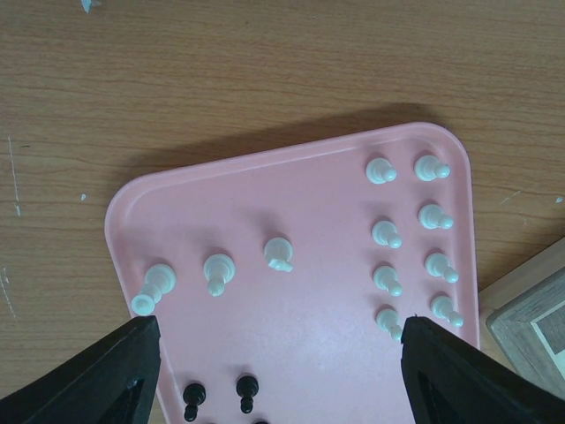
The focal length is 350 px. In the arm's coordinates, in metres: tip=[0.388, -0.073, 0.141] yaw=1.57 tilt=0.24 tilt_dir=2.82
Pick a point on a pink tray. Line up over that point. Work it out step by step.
Pink tray: pixel (298, 330)
Where the gripper would land: (266, 227)
Offset right in the image ~ 0.021 m
Offset up in the image ~ -0.074 m
Image right, in the arm's axes = (cos(yaw), sin(yaw)) = (cos(1.57), sin(1.57)) = (0.001, 1.000)
Image up, in the arm's axes = (-sin(yaw), cos(yaw)) = (-1.000, 0.001)
Move = offset right * image right + offset up * image up = 0.021 * (0.001, 1.000) + (-0.074) * (-1.000, 0.001) = (0.074, 0.021) m
New position = tip + move = (0.388, -0.073) + (0.074, 0.021) = (0.462, -0.052) m
Length of the move = sqrt(0.074**2 + 0.021**2) = 0.077 m
Lined up already (within 0.02 m)? 0.077 >= 0.02, so no
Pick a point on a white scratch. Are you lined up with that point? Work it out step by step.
White scratch: pixel (16, 205)
Where the gripper would land: (266, 227)
Offset right in the image ~ -0.152 m
Offset up in the image ~ 0.016 m
Image right, in the arm's axes = (cos(yaw), sin(yaw)) = (cos(1.57), sin(1.57)) = (0.001, 1.000)
Image up, in the arm's axes = (-sin(yaw), cos(yaw)) = (-1.000, 0.001)
Move = offset right * image right + offset up * image up = -0.152 * (0.001, 1.000) + 0.016 * (-1.000, 0.001) = (-0.016, -0.152) m
New position = tip + move = (0.388, -0.073) + (-0.016, -0.152) = (0.372, -0.225) m
Length of the move = sqrt((-0.016)**2 + (-0.152)**2) = 0.153 m
Lined up (within 0.02 m)? 0.153 >= 0.02, so no
